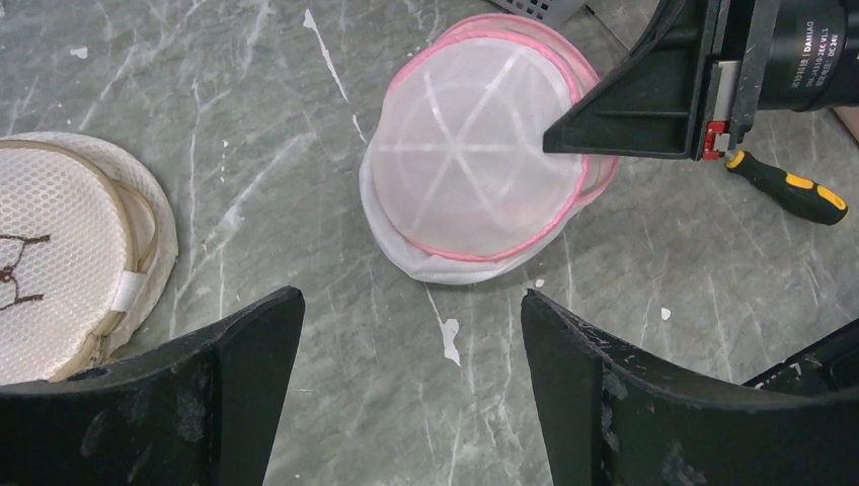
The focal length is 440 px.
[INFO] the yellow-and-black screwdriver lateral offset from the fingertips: right 332 millimeters
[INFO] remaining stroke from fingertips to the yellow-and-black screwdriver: 190 millimeters
